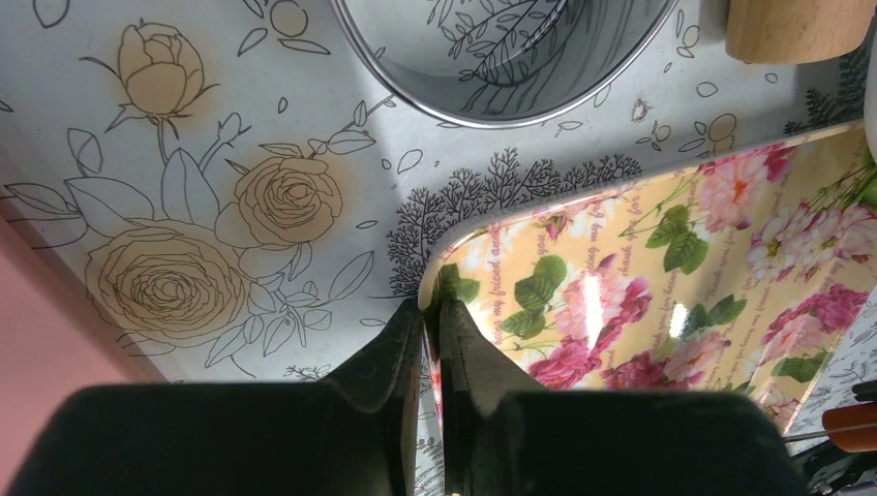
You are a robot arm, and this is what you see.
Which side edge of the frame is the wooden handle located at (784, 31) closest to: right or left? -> right
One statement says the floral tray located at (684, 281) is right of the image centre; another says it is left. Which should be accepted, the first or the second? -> the first
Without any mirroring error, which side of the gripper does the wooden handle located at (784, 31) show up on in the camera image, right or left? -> right
